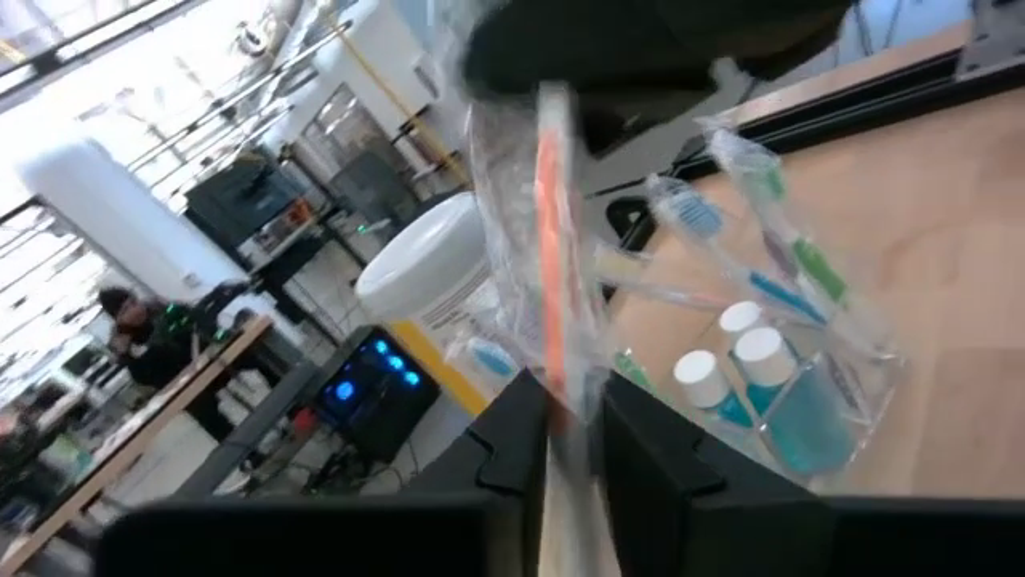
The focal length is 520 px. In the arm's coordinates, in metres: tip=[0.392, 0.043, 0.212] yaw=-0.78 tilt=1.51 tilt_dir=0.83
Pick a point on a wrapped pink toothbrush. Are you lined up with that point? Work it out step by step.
Wrapped pink toothbrush: pixel (551, 305)
Where the gripper would land if lowered straight down: below the image
Offset right in the image ≈ 0.008 m
Offset up in the image ≈ -0.006 m, after correcting for the viewing angle (in raw pixels, the point is above the landing spot)
Image right, in the arm's axes = (cos(yaw), sin(yaw)) = (cos(-0.78), sin(-0.78)) = (0.711, -0.703)
Image up, in the arm's axes = (-sin(yaw), cos(yaw)) = (0.703, 0.711)
Move = offset right * image right + offset up * image up = 0.008 * (0.711, -0.703) + (-0.006) * (0.703, 0.711) = (0.001, -0.010) m
New position = tip + move = (0.392, 0.043) + (0.001, -0.010) = (0.393, 0.033) m
Length of the move = sqrt(0.001^2 + (-0.010)^2) = 0.010 m
Lined up (within 0.02 m)? 0.010 < 0.02, so yes
